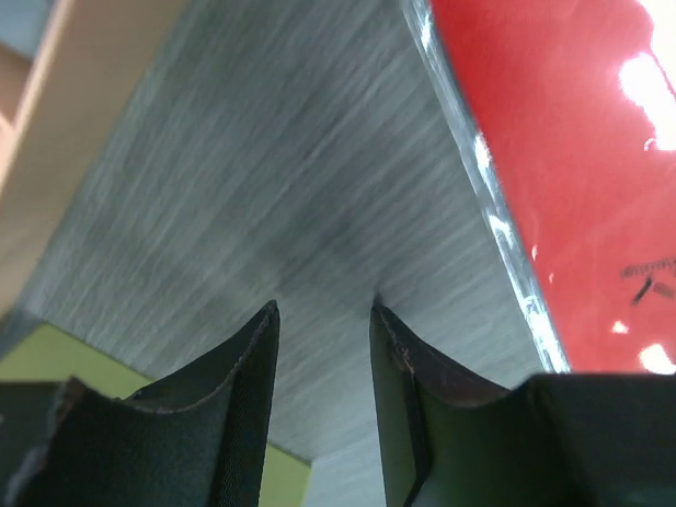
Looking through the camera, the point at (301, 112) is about 4.6 in away.
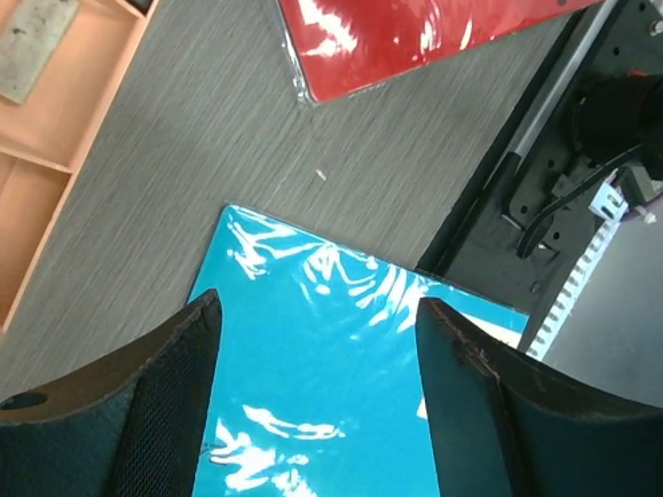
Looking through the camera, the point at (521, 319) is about 15.1 in away.
